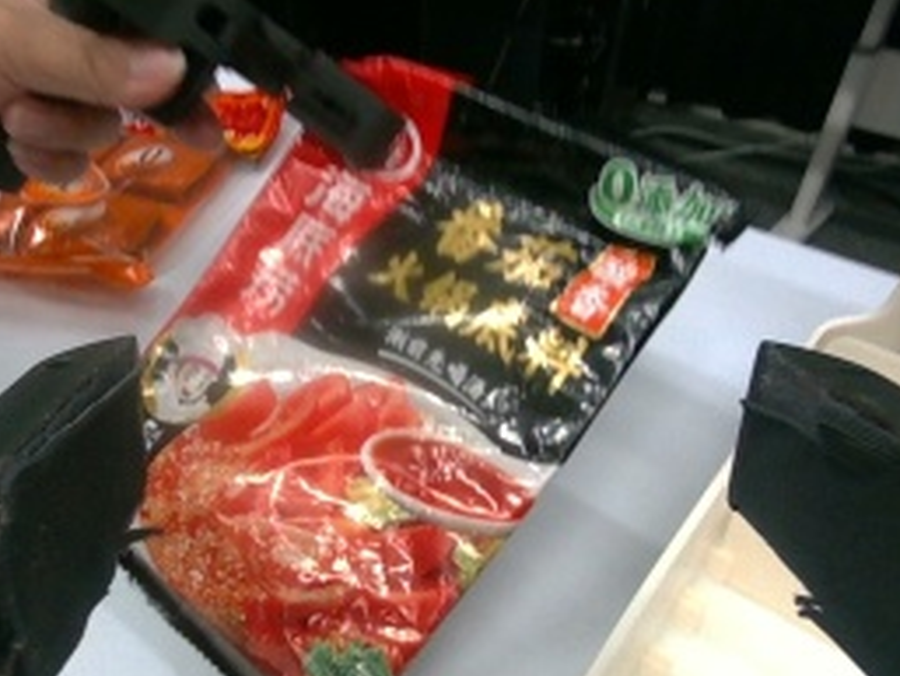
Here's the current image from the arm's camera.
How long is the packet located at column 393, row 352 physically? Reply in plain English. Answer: Somewhere around 7.5 in.
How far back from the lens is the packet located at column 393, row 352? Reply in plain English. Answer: Looks like 9.4 in.
